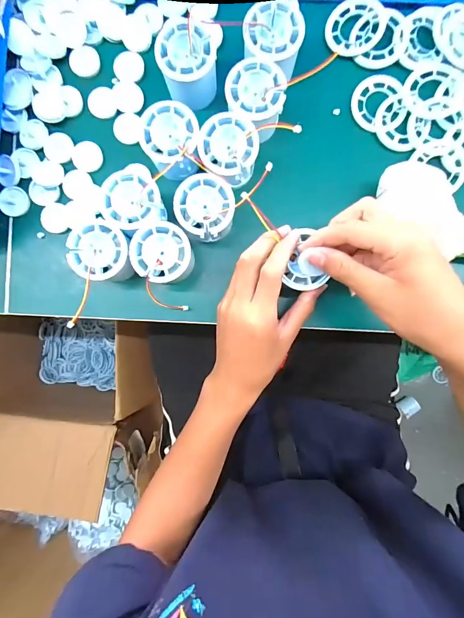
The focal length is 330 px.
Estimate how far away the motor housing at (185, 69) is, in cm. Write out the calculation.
Endpoints: (185, 17), (185, 105)
Real size ≈ 8.5 cm
Apparent size = 105 − 17 = 88 px
Depth = focal length × real size ÷ apparent size = 330 × 8.5 ÷ 88 = 31.9 cm
